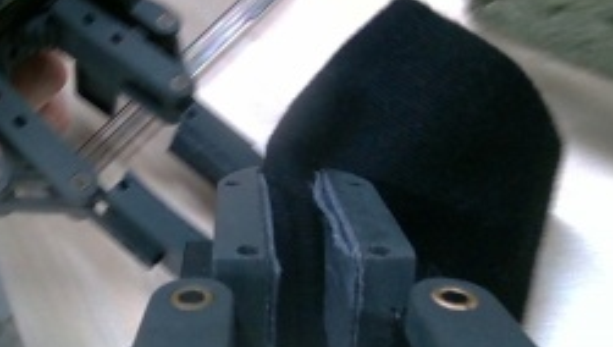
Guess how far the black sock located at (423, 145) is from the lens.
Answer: 0.098 m.
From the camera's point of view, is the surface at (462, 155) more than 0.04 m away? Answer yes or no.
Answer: Yes.
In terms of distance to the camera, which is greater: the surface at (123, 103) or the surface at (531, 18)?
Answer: The surface at (123, 103).
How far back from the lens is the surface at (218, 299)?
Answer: 0.066 m.
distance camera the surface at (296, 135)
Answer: 0.103 m.
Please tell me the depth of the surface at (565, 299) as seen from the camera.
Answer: 0.138 m.
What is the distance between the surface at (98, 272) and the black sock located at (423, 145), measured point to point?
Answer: 0.147 m.
